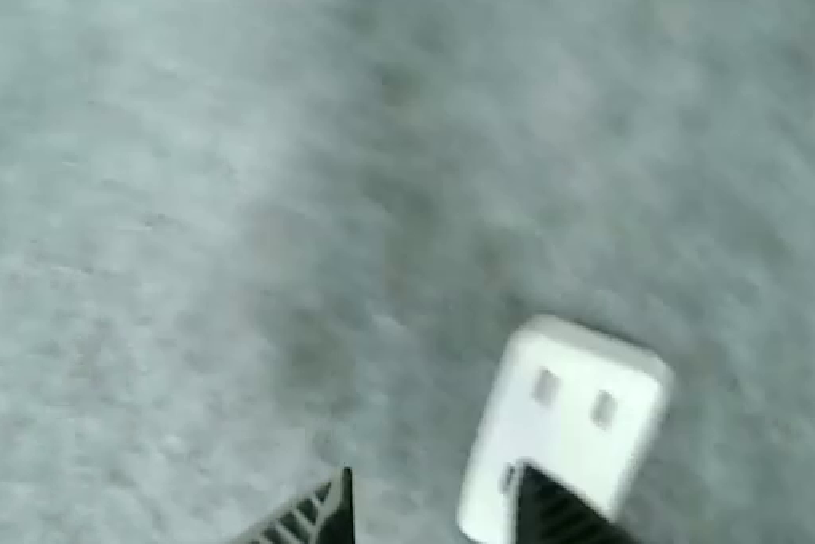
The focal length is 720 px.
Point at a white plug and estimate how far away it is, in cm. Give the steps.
Position in the image: (577, 405)
Opposite edges: (480, 428), (629, 482)
Span in the image = sqrt((629 - 480)^2 + (482 - 428)^2) = 158 px
Physical span: about 3.7 cm
Distance = focal length * physical span / span in the image = 720 * 3.7 / 158 = 16.9 cm
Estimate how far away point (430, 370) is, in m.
0.182
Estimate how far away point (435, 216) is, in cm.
17.8
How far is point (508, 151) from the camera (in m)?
0.170
